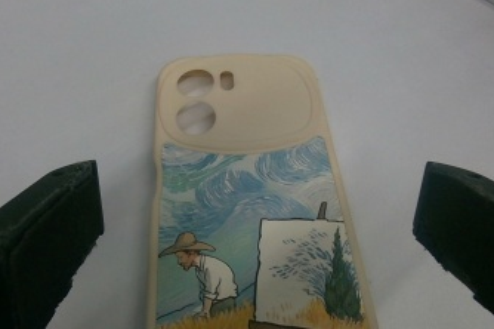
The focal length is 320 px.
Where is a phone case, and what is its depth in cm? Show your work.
Position in the image: (252, 218)
Edge pixels: (156, 191), (343, 191)
Apparent size = 343 − 156 = 187 px
True size ≈ 7.9 cm
Distance = focal length × true size / apparent size = 320 × 7.9 / 187 = 13.5 cm
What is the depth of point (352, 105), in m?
0.173
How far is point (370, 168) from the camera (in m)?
0.155
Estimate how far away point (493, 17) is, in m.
0.212
